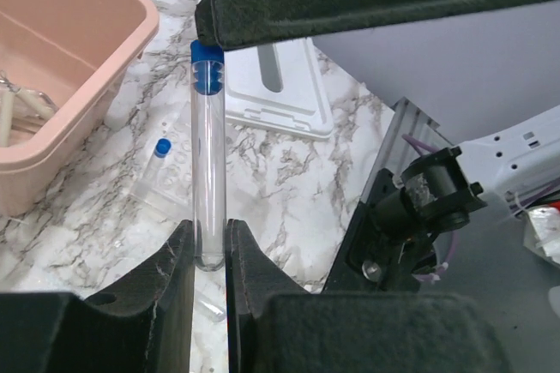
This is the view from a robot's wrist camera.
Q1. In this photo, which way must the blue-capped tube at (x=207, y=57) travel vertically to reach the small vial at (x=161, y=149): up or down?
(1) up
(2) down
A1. 2

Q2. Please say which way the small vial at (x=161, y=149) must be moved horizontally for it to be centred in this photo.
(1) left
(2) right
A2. 2

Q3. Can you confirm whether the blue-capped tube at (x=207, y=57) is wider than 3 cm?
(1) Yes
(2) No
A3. 2

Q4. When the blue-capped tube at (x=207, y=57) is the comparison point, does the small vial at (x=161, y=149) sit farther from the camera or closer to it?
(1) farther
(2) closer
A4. 1

